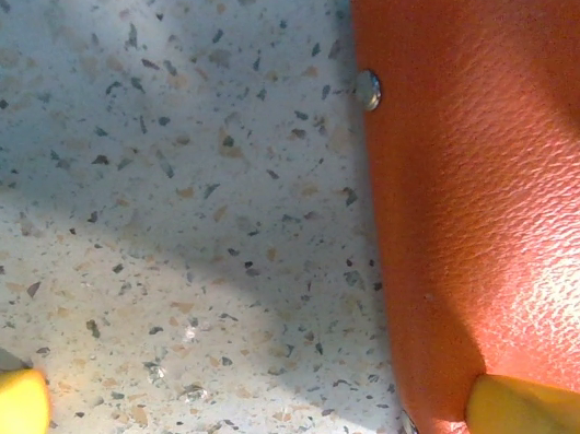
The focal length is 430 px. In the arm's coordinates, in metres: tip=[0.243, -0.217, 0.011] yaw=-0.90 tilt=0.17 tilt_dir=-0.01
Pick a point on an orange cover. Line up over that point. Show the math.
Orange cover: pixel (484, 129)
Spot straight below the gripper: (255, 382)
Gap right in the picture ≈ 0.035 m
Gap up in the picture ≈ 0.057 m
Picture right, in the arm's axes = (cos(yaw), sin(yaw)) = (cos(-0.90), sin(-0.90)) = (0.622, -0.783)
Picture up, in the arm's axes = (-sin(yaw), cos(yaw)) = (0.783, 0.622)
Move = gap right × picture right + gap up × picture up = 0.035 × (0.622, -0.783) + 0.057 × (0.783, 0.622) = (0.066, 0.008) m
Goal = tip + move = (0.243, -0.217) + (0.066, 0.008) = (0.309, -0.209) m
Length of the move = √(0.066² + 0.008²) = 0.066 m
Lined up before the move (within 0.02 m)? 0.066 ≥ 0.02, so no
